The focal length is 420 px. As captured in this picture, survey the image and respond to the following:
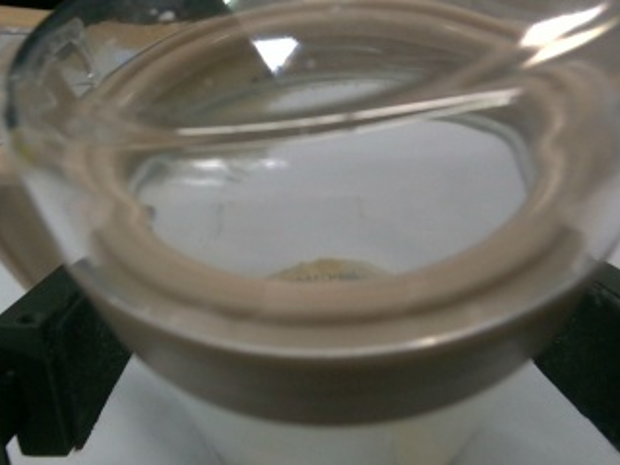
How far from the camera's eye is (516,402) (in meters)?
0.122

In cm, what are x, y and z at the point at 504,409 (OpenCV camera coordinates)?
(5.4, 4.9, 11.9)

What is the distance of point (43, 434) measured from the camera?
6.3 centimetres

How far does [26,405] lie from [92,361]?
0.011 m

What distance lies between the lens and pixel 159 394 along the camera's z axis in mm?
129

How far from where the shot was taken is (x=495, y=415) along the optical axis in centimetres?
11.8

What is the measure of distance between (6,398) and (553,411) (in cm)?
13.0

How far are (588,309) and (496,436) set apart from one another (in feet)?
0.196

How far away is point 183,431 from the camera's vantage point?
12.1 centimetres

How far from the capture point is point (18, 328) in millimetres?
61

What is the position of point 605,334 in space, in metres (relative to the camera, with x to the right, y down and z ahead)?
(0.048, 0.017, 0.071)

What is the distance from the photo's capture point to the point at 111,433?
12.2 centimetres

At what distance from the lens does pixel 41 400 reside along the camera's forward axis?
0.062m

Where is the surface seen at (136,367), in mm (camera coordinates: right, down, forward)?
(-57, 44, 135)

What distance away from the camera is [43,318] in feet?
0.205
